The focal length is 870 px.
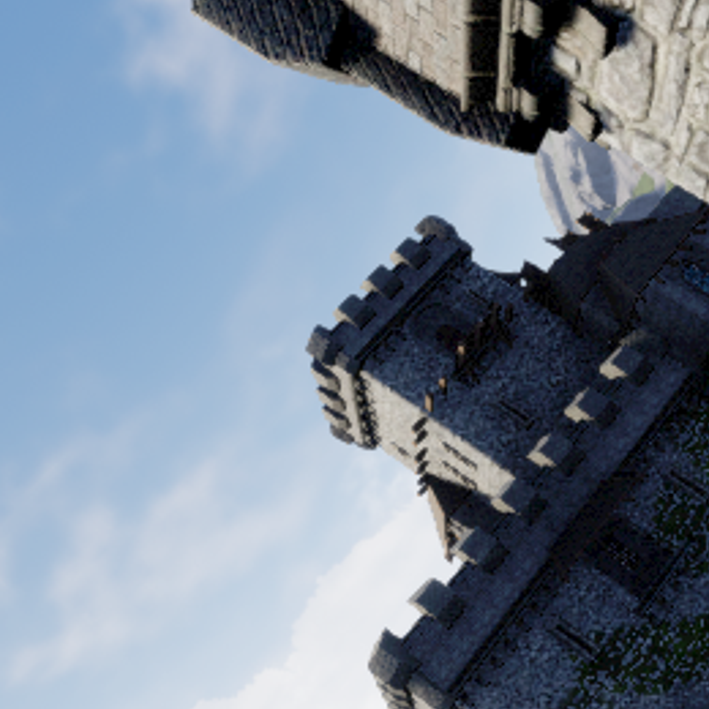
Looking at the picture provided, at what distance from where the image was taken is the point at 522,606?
3603cm

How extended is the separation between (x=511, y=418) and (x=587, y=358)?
5989mm

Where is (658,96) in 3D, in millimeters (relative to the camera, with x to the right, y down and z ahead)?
(2734, -2223, 7849)

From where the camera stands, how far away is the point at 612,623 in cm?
3547

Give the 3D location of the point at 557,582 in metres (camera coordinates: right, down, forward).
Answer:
(9.07, 10.16, 36.75)

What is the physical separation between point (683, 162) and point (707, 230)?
4113 centimetres

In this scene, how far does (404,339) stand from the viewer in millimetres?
50718

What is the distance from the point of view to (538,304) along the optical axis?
168ft

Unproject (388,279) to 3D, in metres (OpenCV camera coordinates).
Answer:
(2.36, -3.89, 51.78)

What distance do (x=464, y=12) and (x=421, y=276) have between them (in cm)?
4415

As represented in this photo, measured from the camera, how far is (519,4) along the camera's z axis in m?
7.89

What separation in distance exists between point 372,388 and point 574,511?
53.5 feet

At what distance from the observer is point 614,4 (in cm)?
758

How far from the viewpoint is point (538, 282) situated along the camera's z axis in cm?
5302

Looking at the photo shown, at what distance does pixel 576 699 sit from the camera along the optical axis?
34.0 meters

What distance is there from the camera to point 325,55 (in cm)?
978
